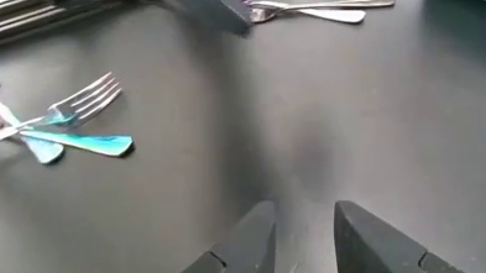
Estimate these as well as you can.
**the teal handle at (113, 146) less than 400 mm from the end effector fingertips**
yes

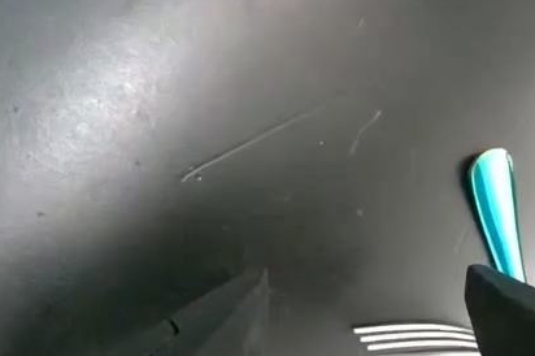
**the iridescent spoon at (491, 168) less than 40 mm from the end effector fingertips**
no

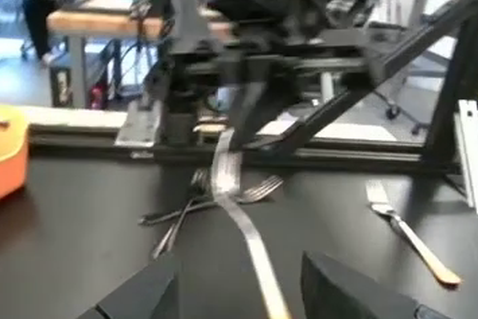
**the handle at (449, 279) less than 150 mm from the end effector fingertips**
no

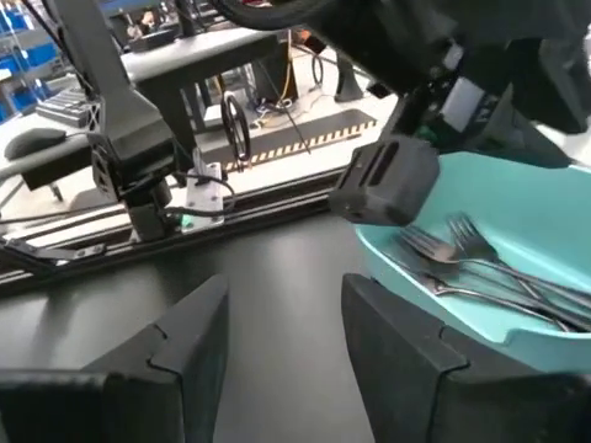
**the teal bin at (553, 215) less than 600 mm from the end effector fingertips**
yes

